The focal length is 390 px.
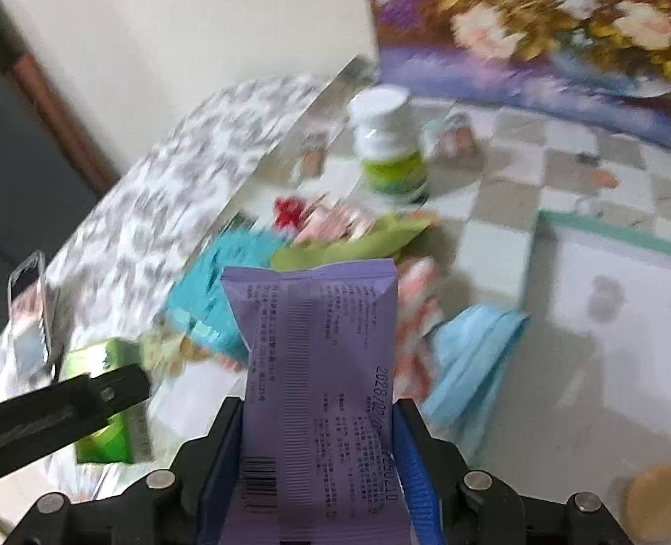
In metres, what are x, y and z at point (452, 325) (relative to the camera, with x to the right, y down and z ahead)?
(0.075, 0.033, 0.236)

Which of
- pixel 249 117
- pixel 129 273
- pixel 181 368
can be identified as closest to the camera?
pixel 181 368

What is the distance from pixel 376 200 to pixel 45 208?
1334mm

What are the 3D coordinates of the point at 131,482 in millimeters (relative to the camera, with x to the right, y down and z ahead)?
(-163, 165, 243)

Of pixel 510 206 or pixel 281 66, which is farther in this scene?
pixel 281 66

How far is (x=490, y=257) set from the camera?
29.6cm

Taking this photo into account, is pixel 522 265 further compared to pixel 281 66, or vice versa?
pixel 281 66

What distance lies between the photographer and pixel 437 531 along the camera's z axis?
0.063 meters

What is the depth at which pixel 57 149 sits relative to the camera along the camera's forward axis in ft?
3.617

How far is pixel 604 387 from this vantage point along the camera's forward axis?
0.205 meters

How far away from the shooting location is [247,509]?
90 millimetres

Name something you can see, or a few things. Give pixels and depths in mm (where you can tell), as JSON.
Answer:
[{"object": "purple wipes pack", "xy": [317, 403], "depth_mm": 112}, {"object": "orange-white towel", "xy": [414, 290], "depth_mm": 250}, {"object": "blue face mask", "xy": [471, 359], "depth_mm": 196}, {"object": "white pill bottle", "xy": [389, 146], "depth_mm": 305}, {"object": "flower painting", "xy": [577, 2]}, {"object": "green cloth", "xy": [360, 245], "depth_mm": 256}]

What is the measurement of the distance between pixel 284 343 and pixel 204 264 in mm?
142

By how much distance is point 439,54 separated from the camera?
0.424 m

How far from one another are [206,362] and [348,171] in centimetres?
24.6

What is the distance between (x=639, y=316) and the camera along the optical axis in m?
0.224

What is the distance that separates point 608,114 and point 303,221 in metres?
0.390

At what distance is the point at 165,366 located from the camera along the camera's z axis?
302 millimetres
